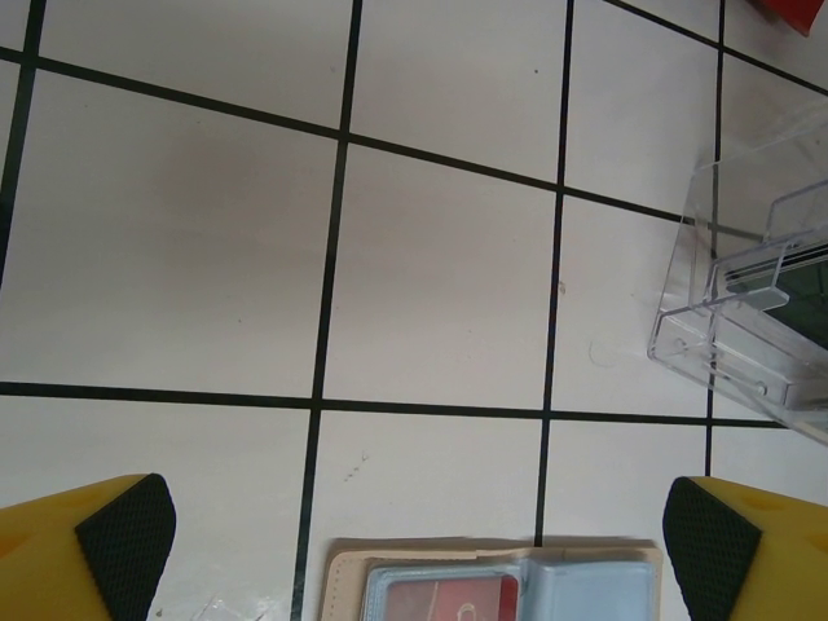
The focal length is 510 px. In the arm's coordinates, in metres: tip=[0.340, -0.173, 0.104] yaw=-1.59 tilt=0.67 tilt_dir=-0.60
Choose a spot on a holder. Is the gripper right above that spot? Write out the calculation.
Holder: at (589, 598)
Spot straight below the gripper: (308, 430)
Offset right in the picture ≈ 0.114 m
Offset up in the picture ≈ -0.073 m
Picture right, in the arm's axes = (cos(yaw), sin(yaw)) = (cos(-1.59), sin(-1.59)) = (-0.019, -1.000)
Picture up, in the arm's axes = (-sin(yaw), cos(yaw)) = (1.000, -0.019)
Move = offset right × picture right + offset up × picture up = 0.114 × (-0.019, -1.000) + (-0.073) × (1.000, -0.019) = (-0.075, -0.113) m
Goal = tip + move = (0.340, -0.173) + (-0.075, -0.113) = (0.265, -0.286) m
Length of the move = √((-0.075)² + (-0.113)²) = 0.136 m
Lined up (within 0.02 m)? 0.136 ≥ 0.02, so no
